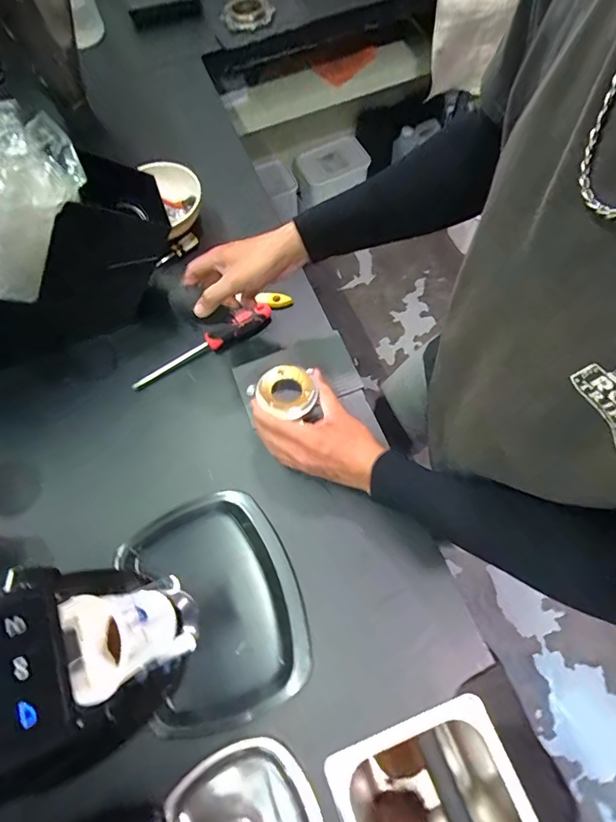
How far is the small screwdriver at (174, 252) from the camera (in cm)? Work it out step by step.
Opposite edges: (155, 265), (198, 237)
Actual span across the view ≈ 8.1 cm
Span in pixels = sqrt((198 - 155)^2 + (265 - 237)^2) = 51 px
Focal length ≈ 420 px
Distance = focal length * actual span / span in pixels = 420 * 8.1 / 51 = 66.7 cm
